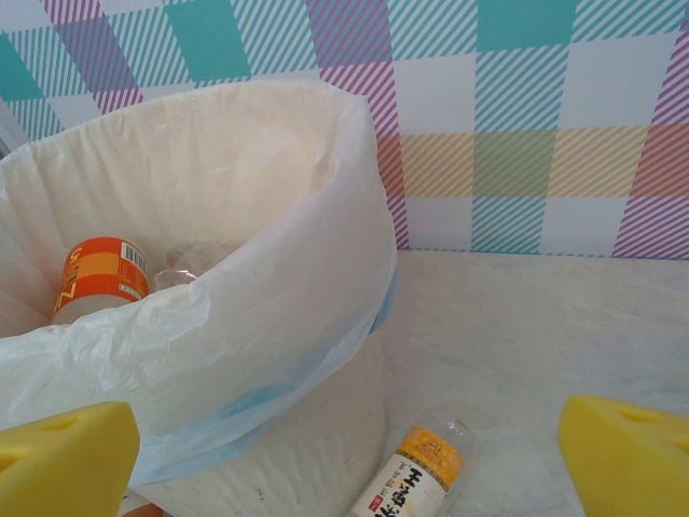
Query: More than 200 millimetres between the camera and the spot at pixel [73, 369]?
A) No B) Yes
Result: A
Query: Estimate the camera's range to the spot at pixel [666, 209].
A) 494 millimetres B) 697 millimetres C) 1385 millimetres D) 983 millimetres
Result: A
Query: Depth of the spot at pixel [160, 107] from the viewer?
A) 716 millimetres B) 163 millimetres C) 78 millimetres D) 342 millimetres
Result: D
